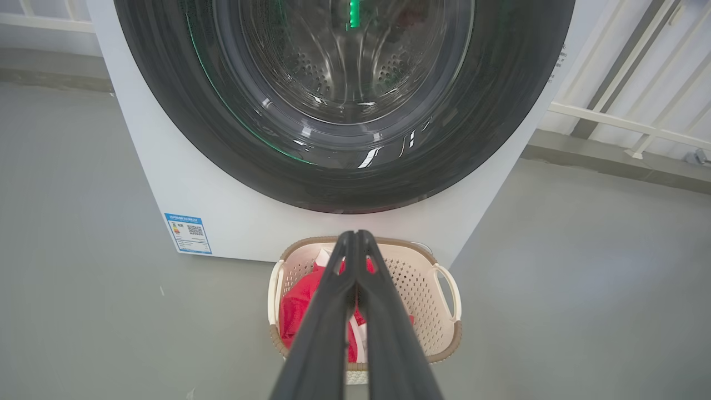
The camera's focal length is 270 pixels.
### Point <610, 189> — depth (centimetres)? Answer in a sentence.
From the lens, point <610, 189> is about 128.9 cm away.

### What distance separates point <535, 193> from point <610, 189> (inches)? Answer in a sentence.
The distance from point <535, 193> to point <610, 189> is 20.4 in.

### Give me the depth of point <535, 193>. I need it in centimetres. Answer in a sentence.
Point <535, 193> lies at roughly 113.3 cm from the camera.

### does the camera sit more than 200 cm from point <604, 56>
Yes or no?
No.

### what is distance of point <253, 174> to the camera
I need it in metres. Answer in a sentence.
The camera is separated from point <253, 174> by 0.412 m.

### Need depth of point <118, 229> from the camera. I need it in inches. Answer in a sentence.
Measured from the camera, point <118, 229> is 25.5 in away.

